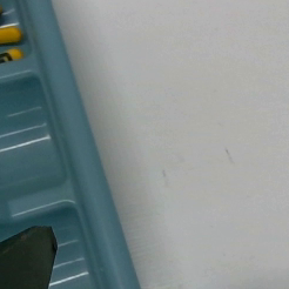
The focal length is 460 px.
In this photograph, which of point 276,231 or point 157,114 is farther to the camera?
point 157,114

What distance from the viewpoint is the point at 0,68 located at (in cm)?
40.9

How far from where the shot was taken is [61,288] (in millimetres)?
364

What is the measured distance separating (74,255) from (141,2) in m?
0.275

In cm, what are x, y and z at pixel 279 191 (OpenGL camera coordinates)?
(12.6, -4.3, -41.8)

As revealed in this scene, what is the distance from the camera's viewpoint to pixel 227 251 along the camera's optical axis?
0.396 metres

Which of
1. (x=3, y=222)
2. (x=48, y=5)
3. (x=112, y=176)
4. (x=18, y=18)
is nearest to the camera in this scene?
(x=3, y=222)

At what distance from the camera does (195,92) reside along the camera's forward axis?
459 mm

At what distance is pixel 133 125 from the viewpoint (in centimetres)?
44.5

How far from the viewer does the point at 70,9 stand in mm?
498

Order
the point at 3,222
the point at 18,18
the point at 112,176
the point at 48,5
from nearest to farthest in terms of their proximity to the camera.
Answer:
the point at 3,222 < the point at 48,5 < the point at 112,176 < the point at 18,18

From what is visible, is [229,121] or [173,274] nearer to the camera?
[173,274]

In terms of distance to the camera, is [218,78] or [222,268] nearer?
[222,268]

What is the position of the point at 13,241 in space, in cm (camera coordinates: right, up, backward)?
(-3.5, -2.6, -12.6)

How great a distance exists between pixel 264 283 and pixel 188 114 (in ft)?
0.571

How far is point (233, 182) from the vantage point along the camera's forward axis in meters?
0.422

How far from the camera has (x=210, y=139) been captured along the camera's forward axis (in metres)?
0.439

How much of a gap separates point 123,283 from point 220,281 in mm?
120

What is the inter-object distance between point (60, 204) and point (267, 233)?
0.598 ft

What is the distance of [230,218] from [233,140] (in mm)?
78

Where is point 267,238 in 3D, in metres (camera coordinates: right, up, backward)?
(0.110, -0.084, -0.400)

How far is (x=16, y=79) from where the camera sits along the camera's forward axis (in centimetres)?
40.9

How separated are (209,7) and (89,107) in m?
0.170
